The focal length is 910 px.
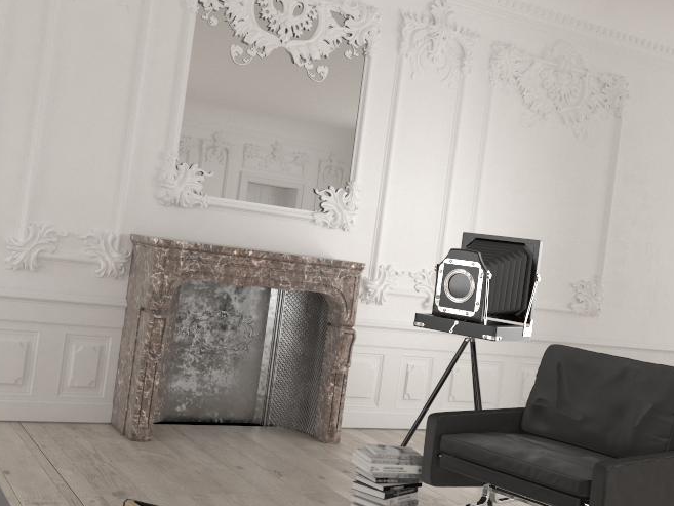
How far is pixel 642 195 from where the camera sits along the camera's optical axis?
815 cm

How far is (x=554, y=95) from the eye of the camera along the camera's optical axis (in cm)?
754

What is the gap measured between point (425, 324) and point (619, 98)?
3735 mm

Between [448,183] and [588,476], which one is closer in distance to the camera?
[588,476]

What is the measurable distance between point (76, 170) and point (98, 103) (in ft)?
1.50

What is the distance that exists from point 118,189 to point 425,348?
270cm

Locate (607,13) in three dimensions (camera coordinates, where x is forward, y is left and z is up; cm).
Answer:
(772, -229, 203)

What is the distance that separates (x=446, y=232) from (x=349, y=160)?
1022 mm

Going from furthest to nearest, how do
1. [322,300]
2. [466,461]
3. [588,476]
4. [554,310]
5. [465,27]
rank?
1. [554,310]
2. [465,27]
3. [322,300]
4. [466,461]
5. [588,476]

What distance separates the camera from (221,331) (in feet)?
20.8

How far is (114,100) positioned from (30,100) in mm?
528

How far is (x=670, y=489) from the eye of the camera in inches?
167

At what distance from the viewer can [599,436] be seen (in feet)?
15.1

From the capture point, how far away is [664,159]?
27.1ft

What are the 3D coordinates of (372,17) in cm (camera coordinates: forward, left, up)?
(658, -26, 172)

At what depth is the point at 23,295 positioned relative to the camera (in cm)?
551

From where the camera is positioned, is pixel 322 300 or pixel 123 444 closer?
pixel 123 444

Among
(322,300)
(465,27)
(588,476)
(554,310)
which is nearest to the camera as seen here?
(588,476)

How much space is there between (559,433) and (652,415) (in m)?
0.49

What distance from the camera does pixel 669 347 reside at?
8425 mm

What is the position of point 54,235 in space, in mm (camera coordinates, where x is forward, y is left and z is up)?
(5622, 1770, 109)

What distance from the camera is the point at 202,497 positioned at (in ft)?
15.0

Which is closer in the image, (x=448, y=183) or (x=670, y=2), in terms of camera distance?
(x=448, y=183)
